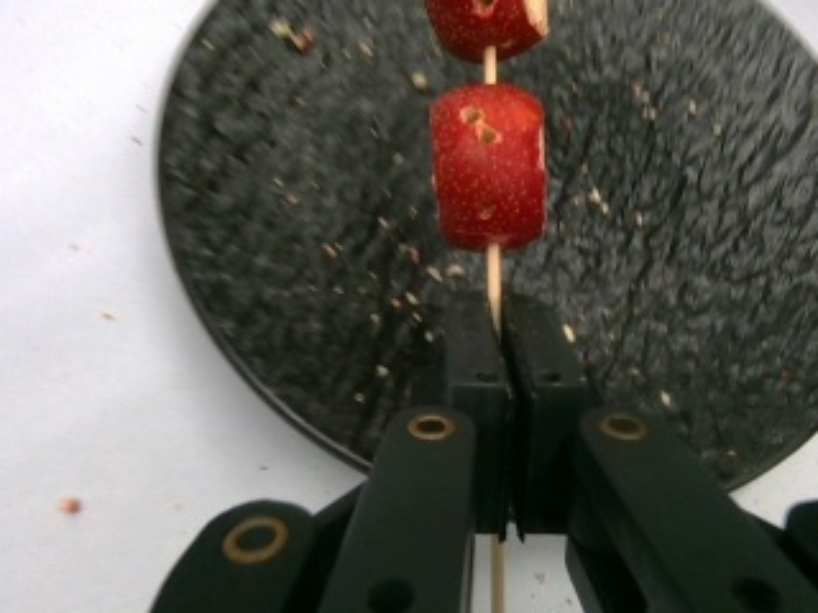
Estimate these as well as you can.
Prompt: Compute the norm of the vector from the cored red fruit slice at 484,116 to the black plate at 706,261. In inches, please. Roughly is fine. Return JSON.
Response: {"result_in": 4}

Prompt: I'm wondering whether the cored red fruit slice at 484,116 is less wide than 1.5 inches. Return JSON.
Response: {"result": true}

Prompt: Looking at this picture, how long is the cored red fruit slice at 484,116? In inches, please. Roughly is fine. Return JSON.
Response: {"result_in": 1}

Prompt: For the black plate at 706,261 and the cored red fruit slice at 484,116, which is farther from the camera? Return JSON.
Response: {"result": "black plate"}

